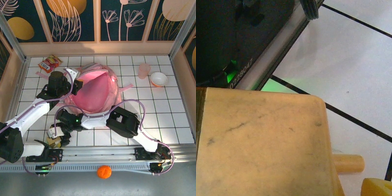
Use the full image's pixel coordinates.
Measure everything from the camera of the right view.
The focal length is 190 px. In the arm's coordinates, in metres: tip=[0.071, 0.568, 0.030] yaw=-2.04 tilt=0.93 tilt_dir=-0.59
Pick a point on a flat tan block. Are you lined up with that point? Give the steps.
Flat tan block: pixel (258, 166)
Spot straight below the gripper: (271, 190)
Offset right in the picture ≈ -0.009 m
Offset up in the picture ≈ 0.004 m
Picture right, in the arm's axes = (cos(yaw), sin(yaw)) = (cos(-2.04), sin(-2.04)) = (-0.452, -0.892)
Picture up, in the arm's axes = (-sin(yaw), cos(yaw)) = (0.892, -0.452)
Move = offset right × picture right + offset up × picture up = -0.009 × (-0.452, -0.892) + 0.004 × (0.892, -0.452) = (0.008, 0.006) m
New position = tip + move = (0.071, 0.568) + (0.008, 0.006) = (0.079, 0.574) m
Distance to move = √(0.008² + 0.006²) = 0.010 m
Lined up (within 0.02 m)? 0.010 < 0.02, so yes
